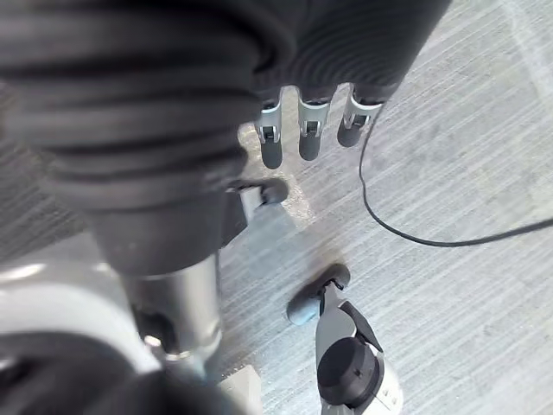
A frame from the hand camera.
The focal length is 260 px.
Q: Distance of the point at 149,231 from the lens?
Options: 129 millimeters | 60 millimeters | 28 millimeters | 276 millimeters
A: 60 millimeters
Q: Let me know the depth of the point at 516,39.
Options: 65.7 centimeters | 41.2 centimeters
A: 65.7 centimeters
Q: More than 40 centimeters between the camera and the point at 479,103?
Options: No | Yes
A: Yes
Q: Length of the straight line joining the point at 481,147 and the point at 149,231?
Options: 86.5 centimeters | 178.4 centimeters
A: 86.5 centimeters
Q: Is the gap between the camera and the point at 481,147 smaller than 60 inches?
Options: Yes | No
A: Yes
